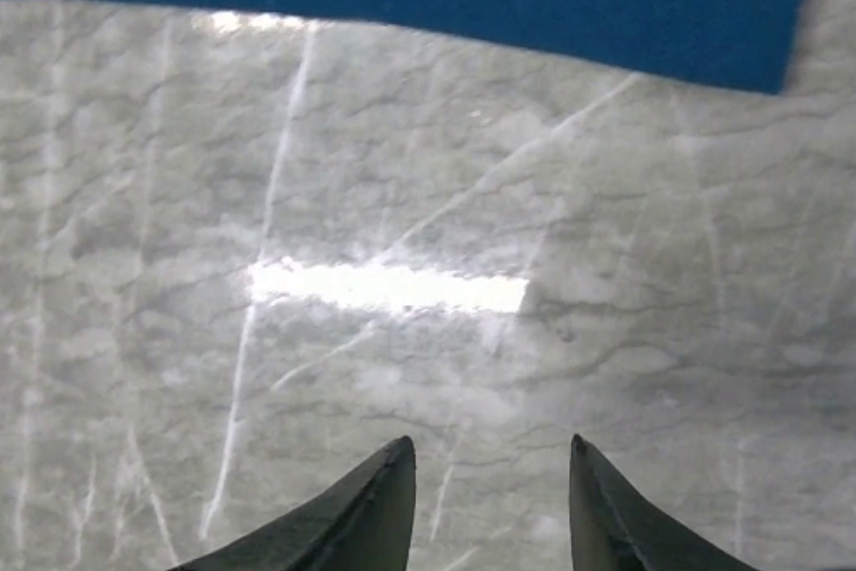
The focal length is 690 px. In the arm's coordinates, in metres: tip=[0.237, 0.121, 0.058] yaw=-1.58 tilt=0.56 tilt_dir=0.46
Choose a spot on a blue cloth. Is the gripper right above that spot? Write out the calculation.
Blue cloth: at (696, 18)
Going straight down, the gripper lands at: (544, 374)
Offset right in the image: about 0.034 m
Offset up in the image: about 0.088 m
Image right, in the arm's axes = (cos(yaw), sin(yaw)) = (cos(-1.58), sin(-1.58)) = (-0.009, -1.000)
Image up, in the arm's axes = (-sin(yaw), cos(yaw)) = (1.000, -0.009)
Move = offset right * image right + offset up * image up = 0.034 * (-0.009, -1.000) + 0.088 * (1.000, -0.009) = (0.088, -0.035) m
Target = tip + move = (0.237, 0.121) + (0.088, -0.035) = (0.325, 0.086) m
Distance to move = sqrt(0.088^2 + (-0.035)^2) = 0.095 m
Lined up (within 0.02 m)? 0.095 >= 0.02, so no
